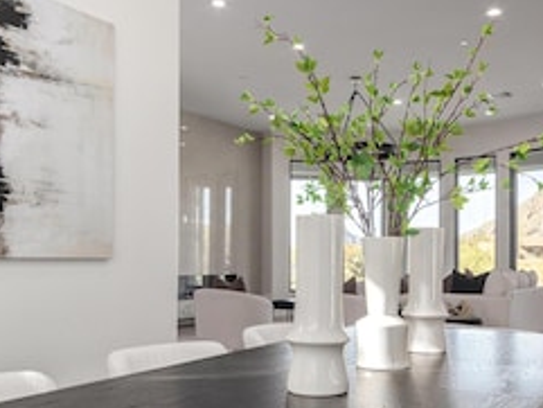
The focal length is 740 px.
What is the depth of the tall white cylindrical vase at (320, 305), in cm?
154.9
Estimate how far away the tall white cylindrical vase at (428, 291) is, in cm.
220.6
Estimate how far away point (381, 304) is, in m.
1.922
